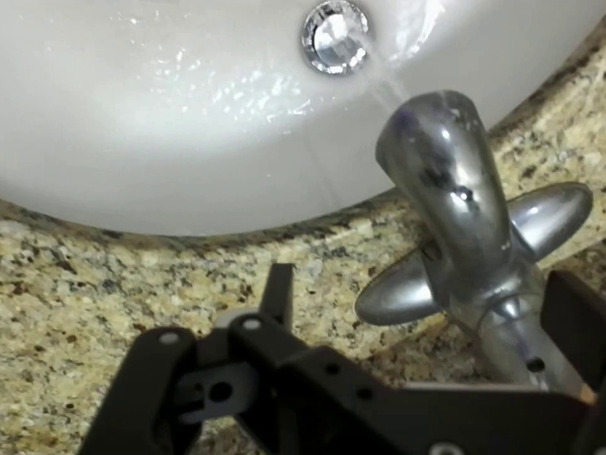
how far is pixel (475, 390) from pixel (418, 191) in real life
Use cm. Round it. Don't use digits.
ten centimetres
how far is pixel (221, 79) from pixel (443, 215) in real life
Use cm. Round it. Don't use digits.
twenty-three centimetres
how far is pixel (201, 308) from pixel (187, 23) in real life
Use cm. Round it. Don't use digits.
nineteen centimetres
